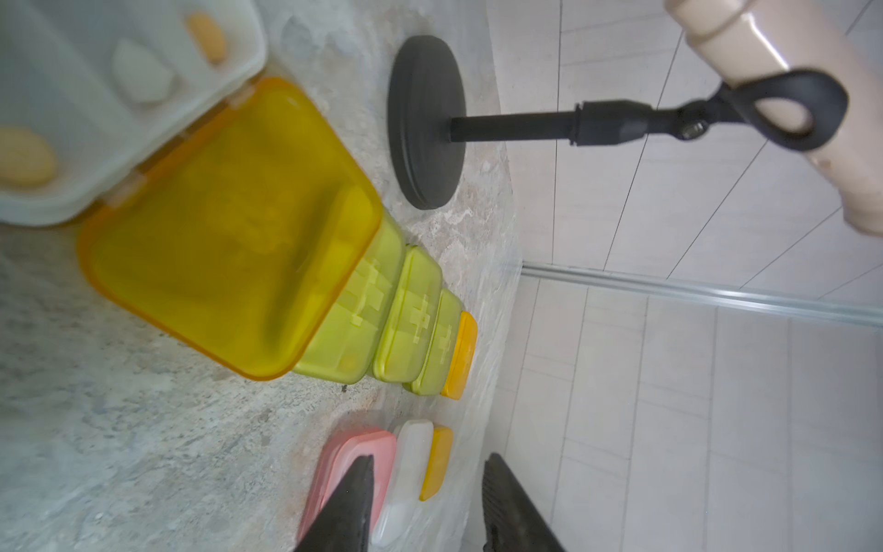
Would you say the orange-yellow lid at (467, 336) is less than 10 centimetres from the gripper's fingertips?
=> no
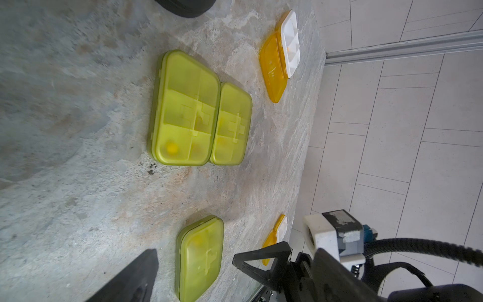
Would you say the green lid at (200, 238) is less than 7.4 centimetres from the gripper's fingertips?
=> no
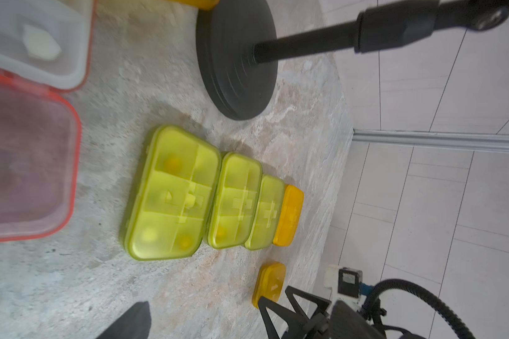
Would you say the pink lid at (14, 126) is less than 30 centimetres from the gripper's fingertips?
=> yes
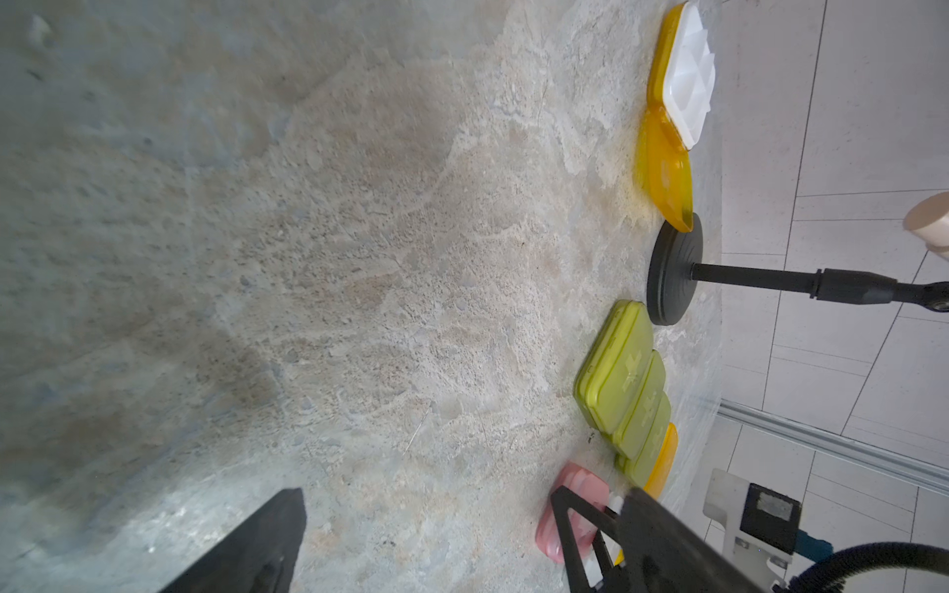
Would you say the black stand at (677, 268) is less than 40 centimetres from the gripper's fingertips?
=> yes
